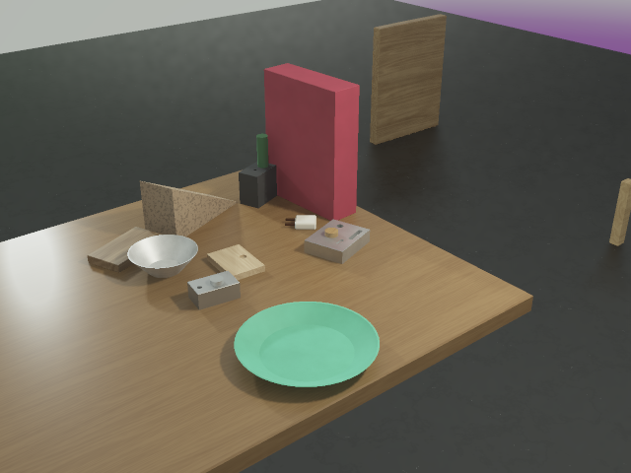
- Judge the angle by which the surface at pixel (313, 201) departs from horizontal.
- ~90 deg.
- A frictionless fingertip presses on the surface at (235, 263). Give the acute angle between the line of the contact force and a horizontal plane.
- ~89 deg.
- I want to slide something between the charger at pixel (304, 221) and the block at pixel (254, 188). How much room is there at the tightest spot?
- ~3.0 inches.
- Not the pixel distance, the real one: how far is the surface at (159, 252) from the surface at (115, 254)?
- ~2.7 inches.
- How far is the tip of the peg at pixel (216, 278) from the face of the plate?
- ~0.3 inches.
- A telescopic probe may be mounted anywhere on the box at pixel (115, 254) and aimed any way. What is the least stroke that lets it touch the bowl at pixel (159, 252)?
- ~0.5 inches.
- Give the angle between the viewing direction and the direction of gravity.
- ~62 deg.
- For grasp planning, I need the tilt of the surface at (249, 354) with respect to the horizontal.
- ~29 deg.
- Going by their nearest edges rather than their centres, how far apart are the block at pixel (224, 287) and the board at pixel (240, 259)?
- ~0.4 inches.
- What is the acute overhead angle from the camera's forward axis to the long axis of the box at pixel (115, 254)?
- ~30 deg.
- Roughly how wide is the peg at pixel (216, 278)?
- ~0.8 inches.
